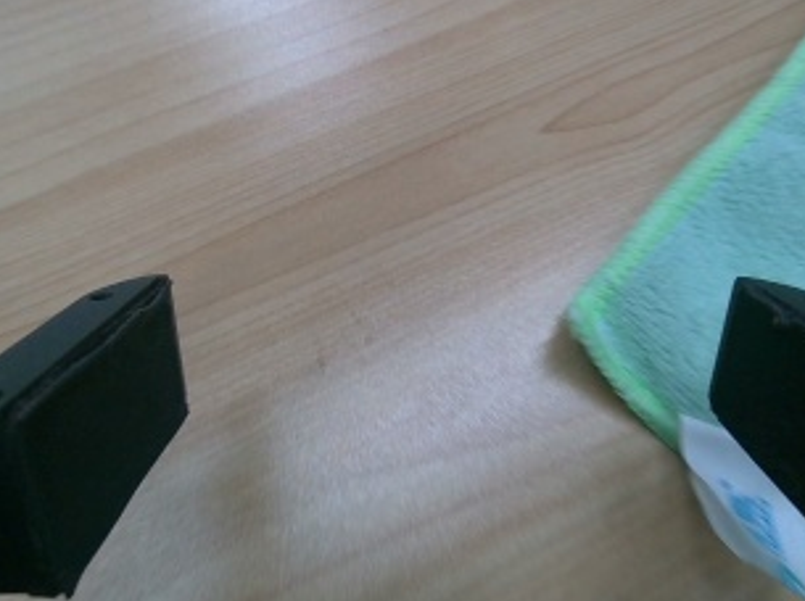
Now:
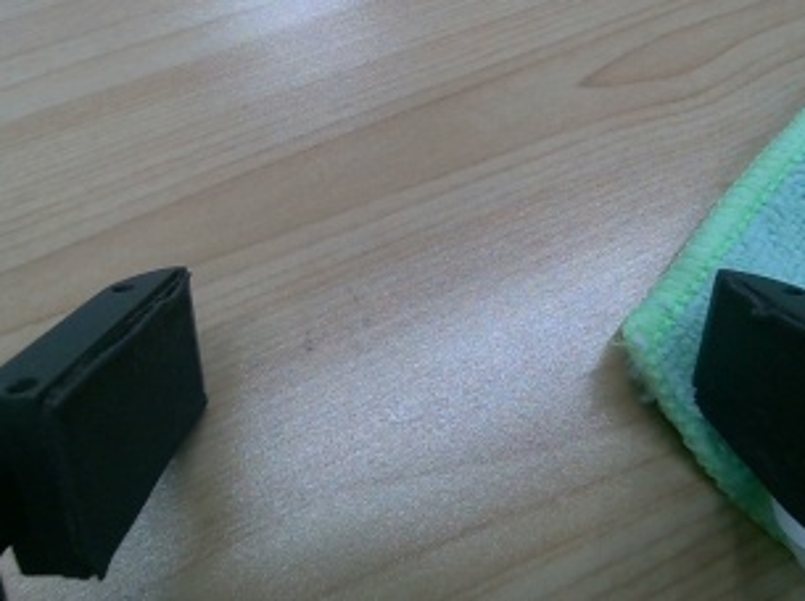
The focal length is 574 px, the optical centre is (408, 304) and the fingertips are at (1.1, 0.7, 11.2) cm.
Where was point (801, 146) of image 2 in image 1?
[721, 157]
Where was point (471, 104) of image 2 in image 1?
[449, 151]
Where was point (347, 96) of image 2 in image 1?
[344, 148]
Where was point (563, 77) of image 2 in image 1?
[528, 125]
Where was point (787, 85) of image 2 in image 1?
[718, 123]
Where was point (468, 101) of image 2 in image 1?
[447, 149]
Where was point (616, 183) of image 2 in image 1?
[574, 214]
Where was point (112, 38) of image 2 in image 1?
[142, 107]
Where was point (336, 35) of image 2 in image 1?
[332, 96]
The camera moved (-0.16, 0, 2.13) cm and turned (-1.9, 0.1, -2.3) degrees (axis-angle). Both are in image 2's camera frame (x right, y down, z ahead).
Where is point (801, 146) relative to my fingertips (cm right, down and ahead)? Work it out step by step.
Match in image 1: (721, 157)
Lens distortion: small
With the camera's turn undone = (721, 157) rotated by (1.9, -0.1, 2.3) degrees = (729, 150)
Disparity in x = 729 − 801 = -72 px
Pixels from centre = 729 − 408 = 321 px
Depth = (focal length × move right − pixels from centre × move ahead) ÷ disparity = (574 × (-0.16) − 321 × 2.13) ÷ (-72) = (-91.84 − 683.73) ÷ (-72) = -775.57 ÷ (-72) = 10.8 cm
Right of the camera = (x − centre x) × depth ÷ focal length = (801 − 408) × 10.8 ÷ 574 = 7.4 cm
Down from the camera = (y − centre y) × depth ÷ focal length = (146 − 304) × 10.8 ÷ 574 = -3.0 cm
Offset = (right, down, depth) − fingertips = (7.4, -3.0, 10.8) − (1.1, 0.7, 11.2) = (6.3, -3.7, -0.4) cm
Is that point where the fingertips would close? no
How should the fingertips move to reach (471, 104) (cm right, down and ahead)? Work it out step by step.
Match in image 1: (449, 151)
Lens distortion: small
With the camera's turn undone = (449, 151) rotated by (1.9, -0.1, 2.3) degrees = (455, 132)
Disparity in y = 132 − 104 = 28 px
Pixels from centre = 132 − 304 = -172 px
Depth = (focal length × move down − pixels from centre × move ahead) ÷ disparity = (574 × 0 − (-172) × 2.13) ÷ 28 = (0 − (-366.36)) ÷ 28 = 366.36 ÷ 28 = 13.1 cm
Right of the camera = (x − centre x) × depth ÷ focal length = (471 − 408) × 13.1 ÷ 574 = 1.4 cm
Down from the camera = (y − centre y) × depth ÷ focal length = (104 − 304) × 13.1 ÷ 574 = -4.6 cm
Offset = (right, down, depth) − fingertips = (1.4, -4.6, 13.1) − (1.1, 0.7, 11.2) = (0.3, -5.3, 1.9) cm
Is that point where the fingertips would close? no
